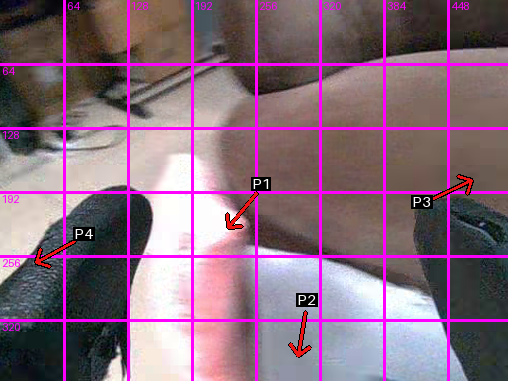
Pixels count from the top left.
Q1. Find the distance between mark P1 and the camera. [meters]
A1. roughly 0.546 m

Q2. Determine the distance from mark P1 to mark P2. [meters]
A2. roughly 0.190 m

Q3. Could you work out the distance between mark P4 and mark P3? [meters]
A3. roughly 0.451 m

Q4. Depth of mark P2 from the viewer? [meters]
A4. roughly 0.412 m

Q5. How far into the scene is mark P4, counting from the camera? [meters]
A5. roughly 0.066 m

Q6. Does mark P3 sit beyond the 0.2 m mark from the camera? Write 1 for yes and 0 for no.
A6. 1

